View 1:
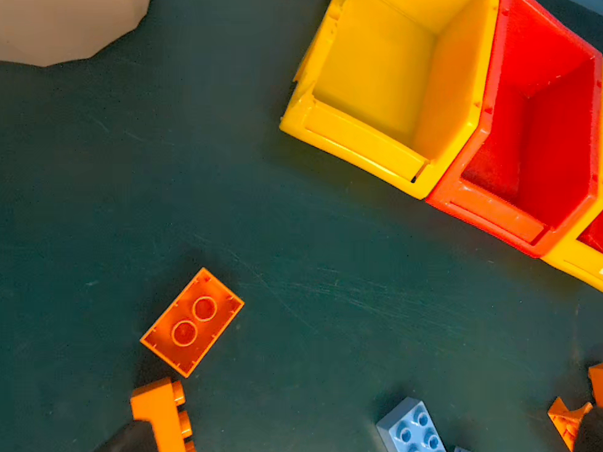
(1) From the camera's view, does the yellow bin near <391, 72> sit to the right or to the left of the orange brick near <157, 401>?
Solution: right
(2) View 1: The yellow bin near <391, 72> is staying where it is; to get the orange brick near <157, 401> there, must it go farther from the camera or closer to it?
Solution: farther
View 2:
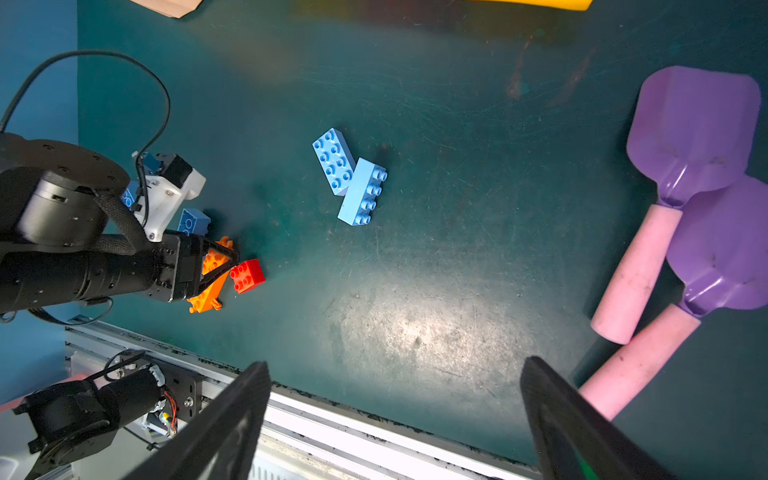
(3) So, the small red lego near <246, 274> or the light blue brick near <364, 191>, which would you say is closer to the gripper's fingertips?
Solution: light blue brick
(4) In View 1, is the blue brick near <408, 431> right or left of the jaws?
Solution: right
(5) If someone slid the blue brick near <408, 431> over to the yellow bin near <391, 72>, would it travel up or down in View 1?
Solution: up
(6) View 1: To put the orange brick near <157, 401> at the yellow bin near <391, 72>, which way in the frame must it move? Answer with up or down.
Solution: up
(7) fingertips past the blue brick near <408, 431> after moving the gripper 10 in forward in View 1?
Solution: Yep
